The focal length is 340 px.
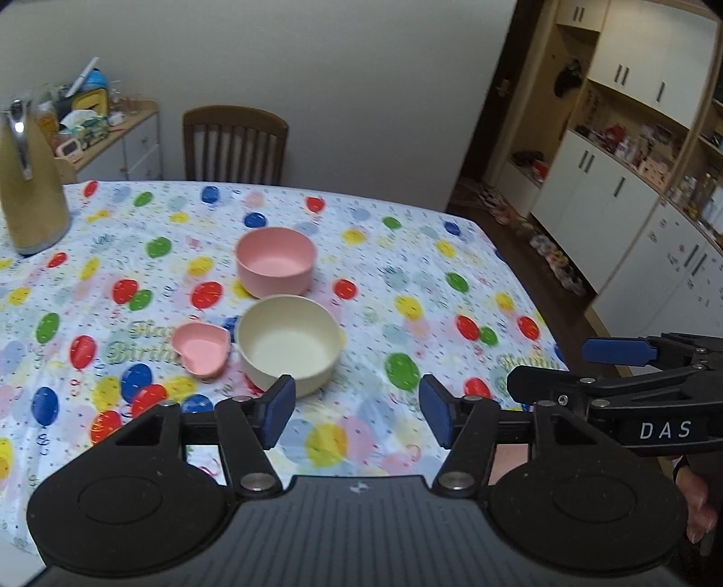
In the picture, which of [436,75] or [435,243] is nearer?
[435,243]

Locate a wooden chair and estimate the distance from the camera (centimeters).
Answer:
[235, 145], 113.4 centimeters

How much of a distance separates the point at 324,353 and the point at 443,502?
0.339m

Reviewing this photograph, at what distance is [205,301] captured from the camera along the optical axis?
0.413 m

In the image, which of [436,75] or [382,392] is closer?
[382,392]

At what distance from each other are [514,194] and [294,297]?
2881 millimetres

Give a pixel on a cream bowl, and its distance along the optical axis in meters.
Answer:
[288,343], 0.396 meters

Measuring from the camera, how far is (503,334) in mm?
489

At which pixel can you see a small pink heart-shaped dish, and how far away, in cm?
(201,349), 36.4 cm

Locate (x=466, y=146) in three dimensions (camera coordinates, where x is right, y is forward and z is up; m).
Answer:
(0.463, 1.280, 0.657)

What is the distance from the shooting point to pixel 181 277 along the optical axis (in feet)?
1.430

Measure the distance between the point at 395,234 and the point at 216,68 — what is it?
0.971 metres

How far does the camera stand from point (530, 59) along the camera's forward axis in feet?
7.031

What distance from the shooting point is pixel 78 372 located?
289mm

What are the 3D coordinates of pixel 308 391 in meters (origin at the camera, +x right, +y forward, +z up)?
(-0.050, 0.337, -0.092)

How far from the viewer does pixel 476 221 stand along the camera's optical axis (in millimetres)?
2484

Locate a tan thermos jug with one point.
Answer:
(27, 181)

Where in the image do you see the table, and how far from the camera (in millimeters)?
(407, 280), 533 millimeters

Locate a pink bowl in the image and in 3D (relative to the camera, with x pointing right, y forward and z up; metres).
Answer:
(276,262), at (-0.122, 0.497, 0.058)

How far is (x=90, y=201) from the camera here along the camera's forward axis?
20.13 inches

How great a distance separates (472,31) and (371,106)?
1.707ft

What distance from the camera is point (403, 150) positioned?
1.275 m

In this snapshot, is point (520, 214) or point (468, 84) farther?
point (520, 214)
